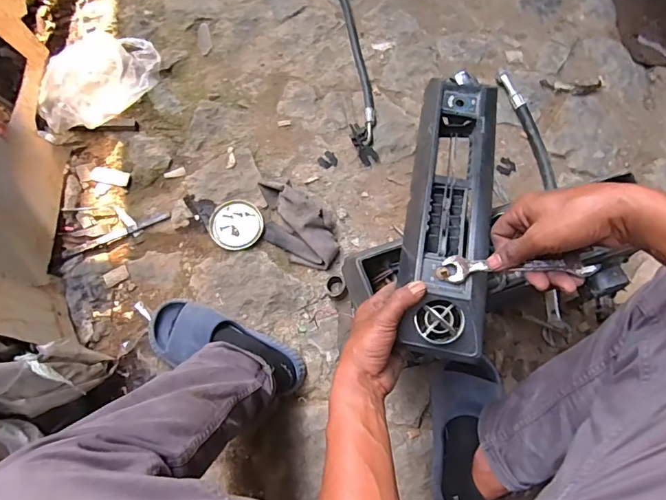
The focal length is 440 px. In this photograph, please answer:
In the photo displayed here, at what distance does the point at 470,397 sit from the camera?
72.7 centimetres

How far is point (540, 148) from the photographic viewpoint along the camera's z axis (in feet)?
3.138

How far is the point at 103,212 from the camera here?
0.885 meters

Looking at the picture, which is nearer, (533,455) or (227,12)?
(533,455)

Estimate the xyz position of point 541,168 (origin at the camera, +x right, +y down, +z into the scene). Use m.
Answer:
(0.442, -0.173, 0.950)

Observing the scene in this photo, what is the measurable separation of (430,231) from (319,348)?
379 mm

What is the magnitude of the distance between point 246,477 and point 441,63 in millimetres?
983

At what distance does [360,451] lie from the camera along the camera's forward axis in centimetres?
39.4

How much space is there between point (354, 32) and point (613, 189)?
0.833 metres

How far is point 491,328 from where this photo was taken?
2.799 feet

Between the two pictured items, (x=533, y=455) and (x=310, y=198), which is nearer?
(x=533, y=455)

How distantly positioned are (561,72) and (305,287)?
778 millimetres

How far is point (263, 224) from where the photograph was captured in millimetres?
882

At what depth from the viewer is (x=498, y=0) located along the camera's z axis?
112.5cm

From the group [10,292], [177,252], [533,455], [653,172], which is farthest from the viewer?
[653,172]

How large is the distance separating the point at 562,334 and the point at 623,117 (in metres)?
0.540

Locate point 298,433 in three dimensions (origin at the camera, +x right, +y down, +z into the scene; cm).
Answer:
(-6.0, 31.5, 74.8)

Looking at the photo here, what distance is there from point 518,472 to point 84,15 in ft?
4.227

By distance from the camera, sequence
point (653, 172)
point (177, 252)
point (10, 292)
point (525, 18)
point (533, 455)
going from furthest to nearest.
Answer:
point (525, 18)
point (653, 172)
point (177, 252)
point (10, 292)
point (533, 455)

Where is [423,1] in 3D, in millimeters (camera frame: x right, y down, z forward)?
(216, -600, 1072)

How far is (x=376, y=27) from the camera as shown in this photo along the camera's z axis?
106.9cm

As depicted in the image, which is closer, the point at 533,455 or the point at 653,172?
the point at 533,455

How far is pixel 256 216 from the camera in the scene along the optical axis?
2.904 feet
